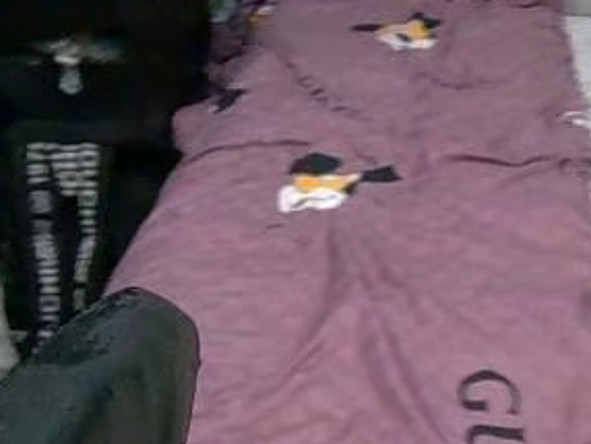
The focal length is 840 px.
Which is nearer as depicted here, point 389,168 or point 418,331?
point 418,331

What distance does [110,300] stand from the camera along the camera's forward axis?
3.72 inches

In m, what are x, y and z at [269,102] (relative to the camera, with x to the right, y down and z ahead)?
(-0.028, -0.138, 1.025)

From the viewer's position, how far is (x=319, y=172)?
0.878 metres

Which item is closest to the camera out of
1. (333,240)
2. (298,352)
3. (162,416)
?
(162,416)

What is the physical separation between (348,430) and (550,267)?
25.3cm

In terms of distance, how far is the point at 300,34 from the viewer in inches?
47.50

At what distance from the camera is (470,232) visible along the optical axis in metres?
0.763

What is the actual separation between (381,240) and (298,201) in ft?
0.355

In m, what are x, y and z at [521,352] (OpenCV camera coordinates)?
(0.168, 0.097, 0.612)

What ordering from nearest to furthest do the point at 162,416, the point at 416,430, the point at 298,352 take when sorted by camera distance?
the point at 162,416, the point at 416,430, the point at 298,352

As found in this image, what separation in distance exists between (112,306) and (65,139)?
3.684 feet

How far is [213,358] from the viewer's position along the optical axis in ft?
2.090

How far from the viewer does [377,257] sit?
2.423 ft

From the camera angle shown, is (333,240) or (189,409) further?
(333,240)

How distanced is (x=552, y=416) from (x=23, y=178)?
2.722 feet

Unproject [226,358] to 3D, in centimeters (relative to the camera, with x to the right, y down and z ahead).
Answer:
(-5.1, 10.3, 63.7)

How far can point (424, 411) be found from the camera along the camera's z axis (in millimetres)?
566

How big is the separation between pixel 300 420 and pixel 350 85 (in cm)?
57.7

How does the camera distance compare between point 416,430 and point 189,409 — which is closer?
point 189,409

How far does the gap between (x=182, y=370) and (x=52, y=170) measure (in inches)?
44.15

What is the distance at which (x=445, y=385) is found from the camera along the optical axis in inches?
23.19

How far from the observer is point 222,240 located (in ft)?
2.563
